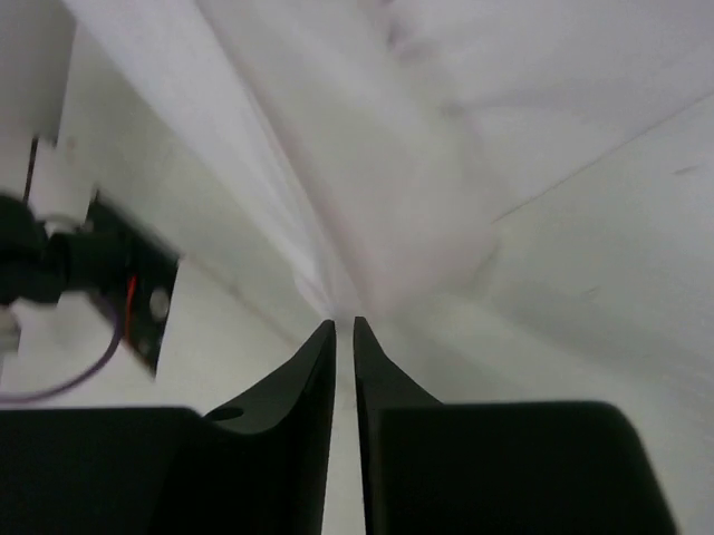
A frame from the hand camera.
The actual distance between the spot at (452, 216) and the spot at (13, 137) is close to 65.1cm.
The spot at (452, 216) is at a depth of 23.3cm.
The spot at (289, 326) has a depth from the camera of 31.3cm.
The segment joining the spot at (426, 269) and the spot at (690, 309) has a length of 11.9cm.
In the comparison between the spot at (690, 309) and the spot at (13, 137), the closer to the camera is the spot at (690, 309).
